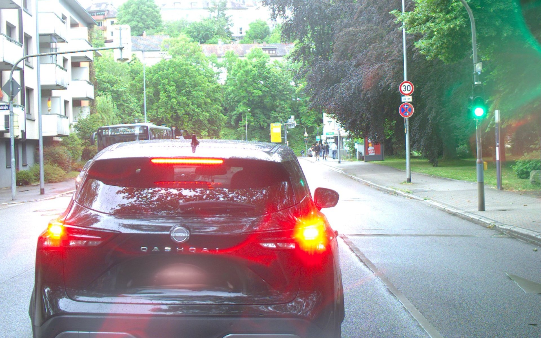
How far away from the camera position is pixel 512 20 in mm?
34699

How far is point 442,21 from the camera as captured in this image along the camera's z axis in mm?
33796

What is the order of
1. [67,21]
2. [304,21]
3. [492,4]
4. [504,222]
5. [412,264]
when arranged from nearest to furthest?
[412,264], [504,222], [492,4], [67,21], [304,21]

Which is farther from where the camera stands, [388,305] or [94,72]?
[94,72]

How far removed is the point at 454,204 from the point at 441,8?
29.6 feet

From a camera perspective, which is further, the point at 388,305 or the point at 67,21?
the point at 67,21

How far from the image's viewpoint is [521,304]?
999cm

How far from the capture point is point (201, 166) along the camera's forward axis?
5.34 metres

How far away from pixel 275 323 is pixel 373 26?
151 feet

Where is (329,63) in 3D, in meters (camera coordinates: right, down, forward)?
(3.64, -6.03, 57.48)

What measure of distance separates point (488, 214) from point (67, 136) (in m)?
40.6

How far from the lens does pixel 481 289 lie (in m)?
11.0

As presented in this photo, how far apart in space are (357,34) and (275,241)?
44.5 meters

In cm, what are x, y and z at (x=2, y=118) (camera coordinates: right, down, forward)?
(-1082, -190, 3929)

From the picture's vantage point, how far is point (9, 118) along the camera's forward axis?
39324 mm

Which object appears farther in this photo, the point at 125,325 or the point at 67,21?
the point at 67,21

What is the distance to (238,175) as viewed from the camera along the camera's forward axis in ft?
17.3

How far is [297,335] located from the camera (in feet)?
16.8

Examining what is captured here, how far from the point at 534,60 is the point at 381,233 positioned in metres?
18.2

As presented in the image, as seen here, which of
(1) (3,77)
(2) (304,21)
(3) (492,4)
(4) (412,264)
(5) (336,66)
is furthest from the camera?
(2) (304,21)

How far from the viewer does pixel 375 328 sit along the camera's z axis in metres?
8.49

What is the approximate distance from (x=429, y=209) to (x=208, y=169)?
1987cm

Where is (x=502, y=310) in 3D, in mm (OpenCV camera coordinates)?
(2301, 1415, 9506)
